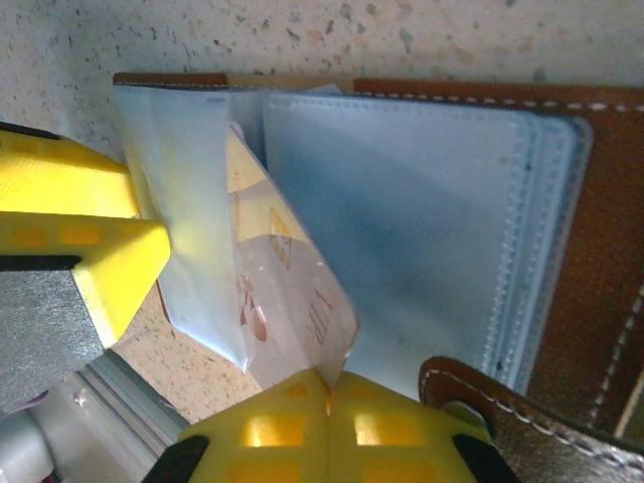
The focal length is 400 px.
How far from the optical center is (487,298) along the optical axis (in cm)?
7.8

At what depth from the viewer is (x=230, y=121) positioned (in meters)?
0.098

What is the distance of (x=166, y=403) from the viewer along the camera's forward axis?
0.775ft

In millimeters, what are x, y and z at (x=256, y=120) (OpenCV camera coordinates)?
(-17, -31, 97)

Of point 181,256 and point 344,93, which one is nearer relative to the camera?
point 344,93

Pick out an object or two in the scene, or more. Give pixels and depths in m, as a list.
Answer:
- pale card [287,302]: 0.097 m

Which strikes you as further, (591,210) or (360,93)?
(360,93)

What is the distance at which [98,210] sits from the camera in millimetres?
150

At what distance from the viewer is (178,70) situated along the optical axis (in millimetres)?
121

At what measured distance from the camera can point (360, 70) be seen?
0.084 m

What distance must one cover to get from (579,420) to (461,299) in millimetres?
32

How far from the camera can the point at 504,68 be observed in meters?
0.068

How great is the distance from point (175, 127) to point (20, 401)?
0.091m

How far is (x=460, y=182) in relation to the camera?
0.073 meters

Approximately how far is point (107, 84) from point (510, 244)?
15.3cm

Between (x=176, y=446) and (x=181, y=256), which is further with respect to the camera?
(x=181, y=256)

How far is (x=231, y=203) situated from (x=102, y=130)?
0.315ft

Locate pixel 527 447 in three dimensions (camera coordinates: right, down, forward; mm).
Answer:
(37, 36, 70)
